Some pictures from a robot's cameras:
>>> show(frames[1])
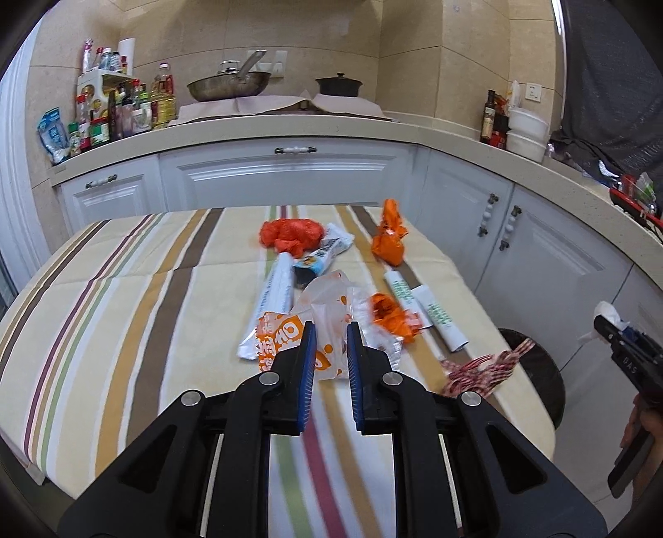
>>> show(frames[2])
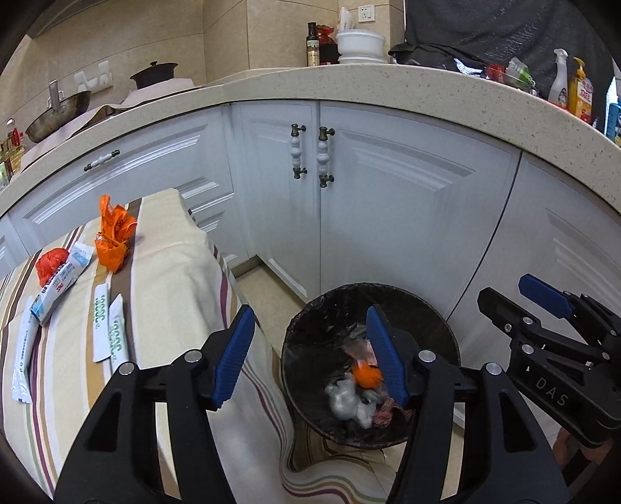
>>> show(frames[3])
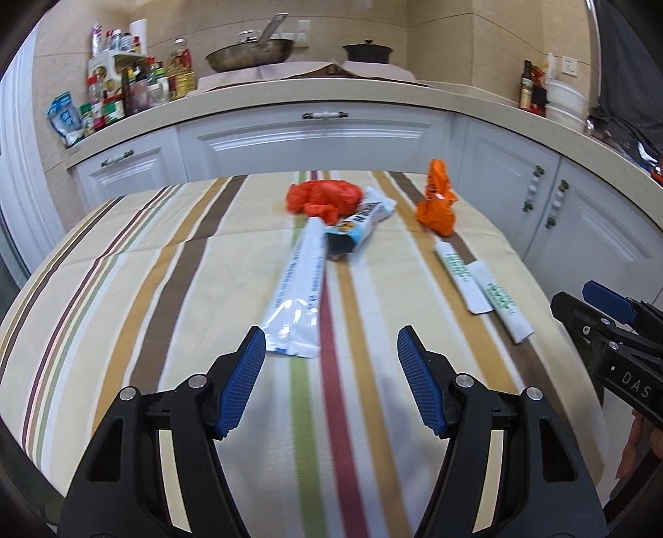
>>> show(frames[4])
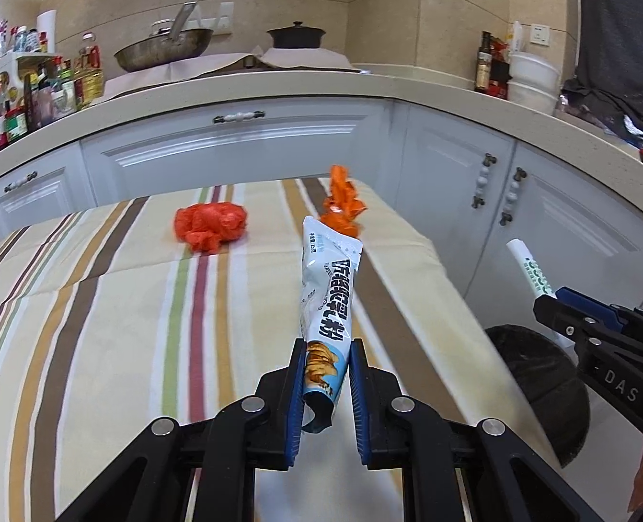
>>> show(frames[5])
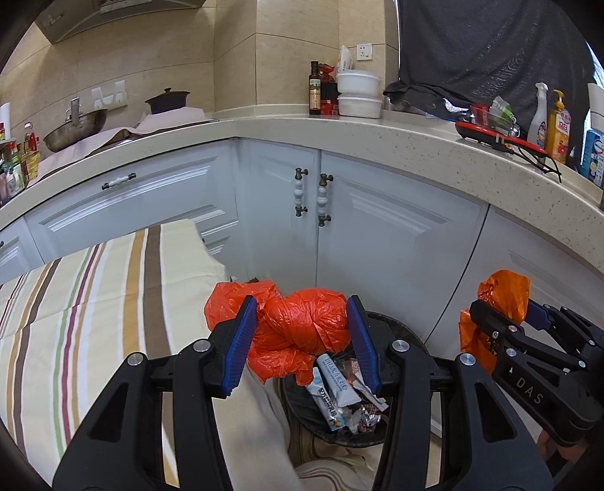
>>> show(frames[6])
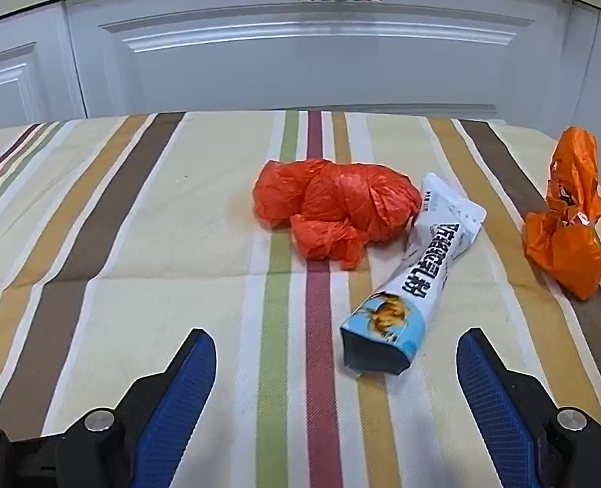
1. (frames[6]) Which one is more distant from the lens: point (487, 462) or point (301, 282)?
Point (301, 282).
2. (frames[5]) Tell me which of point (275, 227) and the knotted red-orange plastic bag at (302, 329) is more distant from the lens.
Point (275, 227).
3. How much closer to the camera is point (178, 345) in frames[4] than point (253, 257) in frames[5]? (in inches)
31 inches.
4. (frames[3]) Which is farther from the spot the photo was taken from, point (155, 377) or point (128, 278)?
Point (128, 278).
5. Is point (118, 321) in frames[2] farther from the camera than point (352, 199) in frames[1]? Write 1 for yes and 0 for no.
0
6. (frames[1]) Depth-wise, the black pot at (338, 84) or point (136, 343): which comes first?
Point (136, 343).
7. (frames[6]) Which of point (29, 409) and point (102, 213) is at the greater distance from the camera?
Point (102, 213).
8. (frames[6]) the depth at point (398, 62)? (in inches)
Roughly 23 inches.
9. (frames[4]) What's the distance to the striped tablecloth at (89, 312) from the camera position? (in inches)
Roughly 8 inches.
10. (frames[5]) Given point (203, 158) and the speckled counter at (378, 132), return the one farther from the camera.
Point (203, 158).
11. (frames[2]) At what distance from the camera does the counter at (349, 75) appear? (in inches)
Roughly 11 inches.
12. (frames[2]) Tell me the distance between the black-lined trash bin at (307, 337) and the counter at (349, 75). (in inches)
Roughly 16 inches.
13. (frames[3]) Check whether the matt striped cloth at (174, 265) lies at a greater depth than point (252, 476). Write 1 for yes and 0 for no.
1
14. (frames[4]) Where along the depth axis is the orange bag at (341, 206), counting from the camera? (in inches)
Roughly 12 inches.
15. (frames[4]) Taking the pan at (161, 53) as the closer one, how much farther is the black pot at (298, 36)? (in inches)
Roughly 6 inches.
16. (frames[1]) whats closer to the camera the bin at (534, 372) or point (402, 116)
The bin at (534, 372).
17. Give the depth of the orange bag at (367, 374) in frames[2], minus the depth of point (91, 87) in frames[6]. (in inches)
-7 inches.
